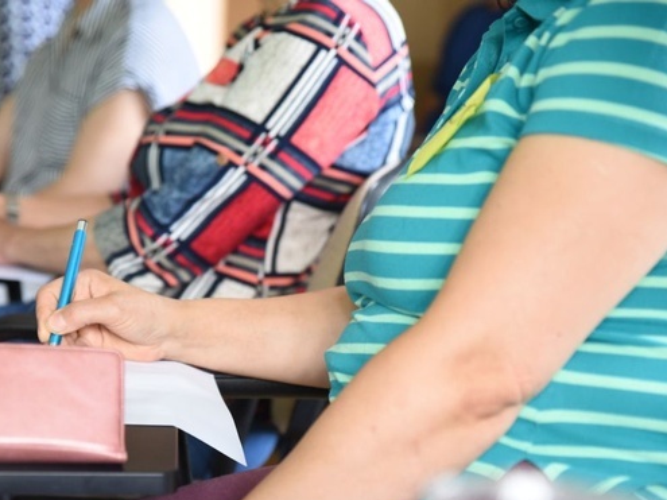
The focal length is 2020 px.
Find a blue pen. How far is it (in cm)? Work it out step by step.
Pixel: (70, 274)
Opposite edges: (54, 345), (84, 220)
Size in the image = √((84 - 54)² + (345 - 220)²) = 129 px
True size ≈ 11.4 cm
Depth = focal length × true size / size in the image = 2020 × 11.4 / 129 = 178.5 cm
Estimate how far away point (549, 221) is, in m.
1.429
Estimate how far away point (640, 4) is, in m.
1.461
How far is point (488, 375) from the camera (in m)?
1.440
